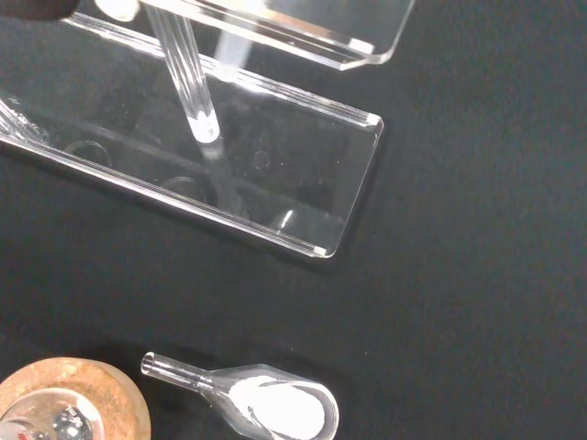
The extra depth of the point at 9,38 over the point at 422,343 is 6 centimetres.
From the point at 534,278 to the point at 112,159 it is 26 centimetres.
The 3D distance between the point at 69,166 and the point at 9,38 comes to 10 centimetres.
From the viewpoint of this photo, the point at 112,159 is 34 centimetres away.
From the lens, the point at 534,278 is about 32 centimetres away.
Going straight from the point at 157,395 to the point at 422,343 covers 15 centimetres.
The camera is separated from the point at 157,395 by 30 centimetres.
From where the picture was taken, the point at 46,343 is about 31 centimetres away.
